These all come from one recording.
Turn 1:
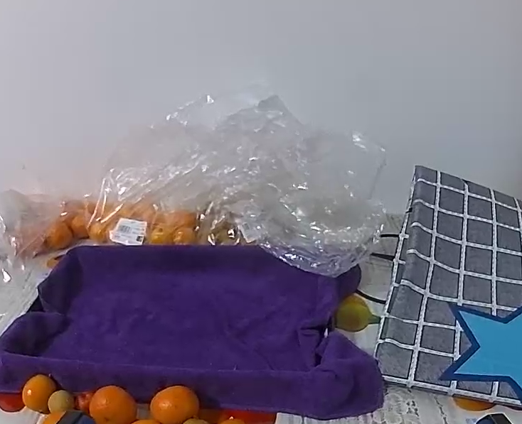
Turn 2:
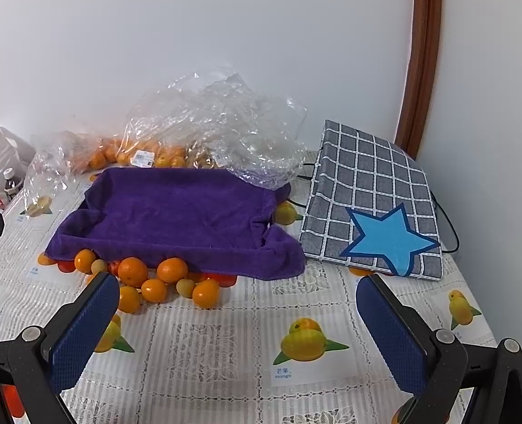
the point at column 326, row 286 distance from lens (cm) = 36.4
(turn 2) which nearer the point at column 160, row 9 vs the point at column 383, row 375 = point at column 383, row 375
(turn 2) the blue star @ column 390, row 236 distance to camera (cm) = 41.1
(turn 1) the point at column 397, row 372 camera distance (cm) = 35.3
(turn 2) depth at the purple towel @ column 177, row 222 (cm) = 44.4
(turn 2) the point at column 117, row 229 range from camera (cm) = 41.8
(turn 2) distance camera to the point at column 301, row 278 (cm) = 37.9
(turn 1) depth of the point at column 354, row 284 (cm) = 49.0
